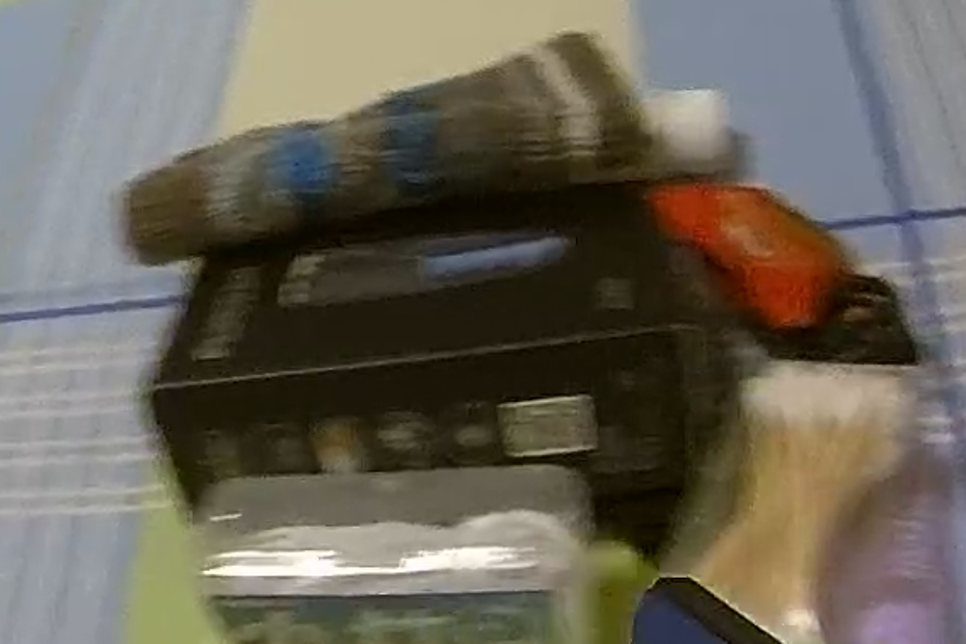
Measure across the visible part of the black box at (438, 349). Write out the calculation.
True size ≈ 13.6 cm
Edges: (175, 325), (735, 378)
Apparent size = √((735 − 175)² + (378 − 325)²) = 563 px
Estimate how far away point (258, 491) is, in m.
0.284
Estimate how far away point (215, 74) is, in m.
0.468
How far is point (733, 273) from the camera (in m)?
0.299
